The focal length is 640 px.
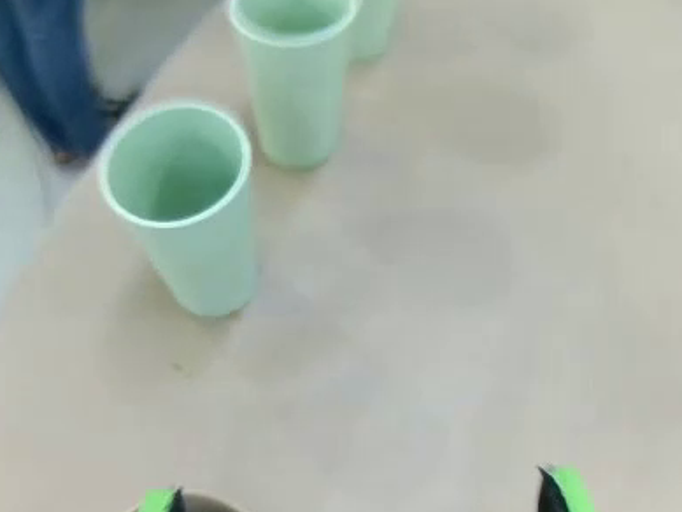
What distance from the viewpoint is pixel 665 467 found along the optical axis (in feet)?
1.441

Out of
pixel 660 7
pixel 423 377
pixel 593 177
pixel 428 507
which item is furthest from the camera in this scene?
pixel 660 7

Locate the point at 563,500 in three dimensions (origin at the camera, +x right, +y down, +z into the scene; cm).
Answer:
(4.5, 4.8, 11.6)

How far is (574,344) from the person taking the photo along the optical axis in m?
0.485

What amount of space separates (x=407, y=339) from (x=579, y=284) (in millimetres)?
158

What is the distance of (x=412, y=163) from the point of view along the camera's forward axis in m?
0.559

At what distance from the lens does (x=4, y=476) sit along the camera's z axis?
0.419 m

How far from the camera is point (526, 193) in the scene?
1.800ft

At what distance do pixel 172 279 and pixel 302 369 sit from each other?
0.395 ft

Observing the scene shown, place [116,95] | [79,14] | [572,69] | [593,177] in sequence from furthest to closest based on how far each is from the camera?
[116,95], [79,14], [572,69], [593,177]

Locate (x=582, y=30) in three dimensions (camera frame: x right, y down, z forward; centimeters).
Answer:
(27.3, -25.8, 65.5)

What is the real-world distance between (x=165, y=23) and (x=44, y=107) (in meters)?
0.659

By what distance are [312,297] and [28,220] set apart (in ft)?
4.492

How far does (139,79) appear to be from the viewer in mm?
1816

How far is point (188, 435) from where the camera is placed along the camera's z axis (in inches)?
17.44

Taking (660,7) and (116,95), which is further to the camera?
(116,95)

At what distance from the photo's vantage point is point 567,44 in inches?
25.30

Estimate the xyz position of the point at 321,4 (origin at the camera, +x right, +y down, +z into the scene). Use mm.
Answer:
(-13, -188, 450)

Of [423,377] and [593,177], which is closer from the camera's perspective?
[423,377]

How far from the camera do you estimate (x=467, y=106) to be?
592 millimetres

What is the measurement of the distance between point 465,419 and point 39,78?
1.284 meters

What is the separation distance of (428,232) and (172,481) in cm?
28.5
